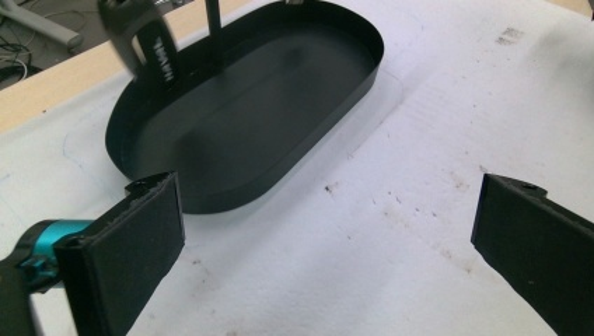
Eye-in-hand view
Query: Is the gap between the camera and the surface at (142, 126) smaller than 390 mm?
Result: Yes.
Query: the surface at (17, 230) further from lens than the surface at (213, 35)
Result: No.
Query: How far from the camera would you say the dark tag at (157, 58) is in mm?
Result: 239 mm.
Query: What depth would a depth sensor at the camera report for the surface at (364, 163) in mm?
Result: 270 mm.
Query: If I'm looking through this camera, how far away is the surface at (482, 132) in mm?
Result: 301 mm.
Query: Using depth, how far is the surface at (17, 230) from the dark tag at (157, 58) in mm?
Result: 162 mm.
